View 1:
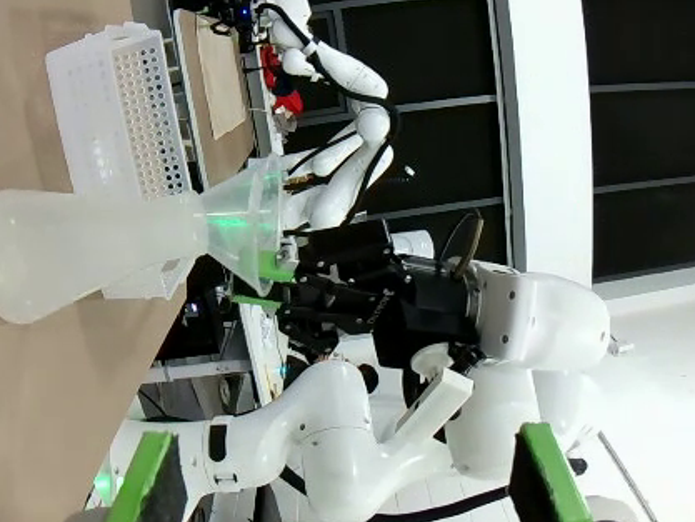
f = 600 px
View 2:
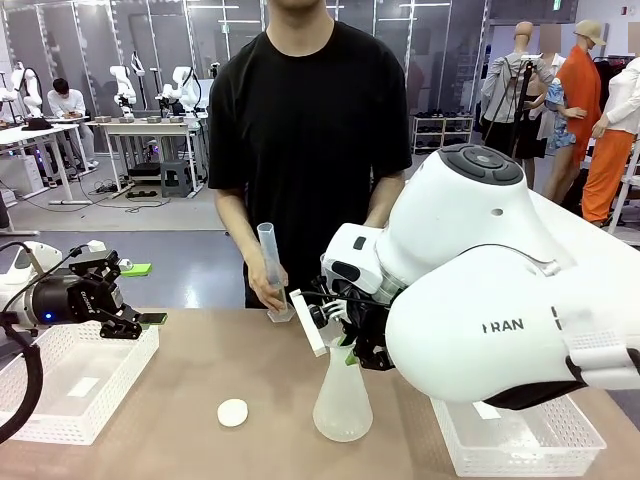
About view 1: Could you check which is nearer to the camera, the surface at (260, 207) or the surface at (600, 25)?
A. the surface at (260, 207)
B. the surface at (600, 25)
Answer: A.
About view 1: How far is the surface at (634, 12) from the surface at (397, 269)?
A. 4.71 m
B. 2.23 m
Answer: A.
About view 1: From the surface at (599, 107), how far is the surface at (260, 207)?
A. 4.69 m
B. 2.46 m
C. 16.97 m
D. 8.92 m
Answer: A.
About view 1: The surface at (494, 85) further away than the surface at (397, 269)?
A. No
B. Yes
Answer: B.
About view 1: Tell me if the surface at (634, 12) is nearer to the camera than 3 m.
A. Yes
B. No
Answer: B.
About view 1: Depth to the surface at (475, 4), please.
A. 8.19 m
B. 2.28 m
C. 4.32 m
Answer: C.
